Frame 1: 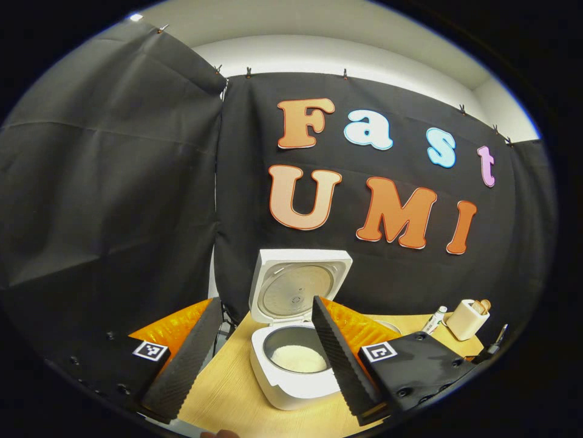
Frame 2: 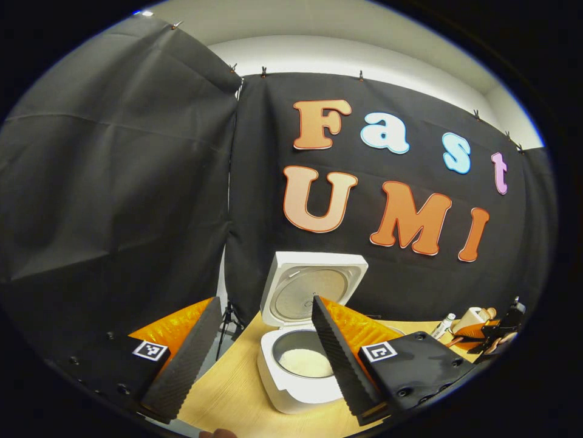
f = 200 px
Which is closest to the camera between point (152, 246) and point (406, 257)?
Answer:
Pretty sure it's point (152, 246).
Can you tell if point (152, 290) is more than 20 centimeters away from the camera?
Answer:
yes
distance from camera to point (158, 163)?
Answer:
Roughly 45.8 centimeters from the viewpoint.
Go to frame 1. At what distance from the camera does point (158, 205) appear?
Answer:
Its depth is about 53.2 centimeters.
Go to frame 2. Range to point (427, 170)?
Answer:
About 67.7 centimeters.
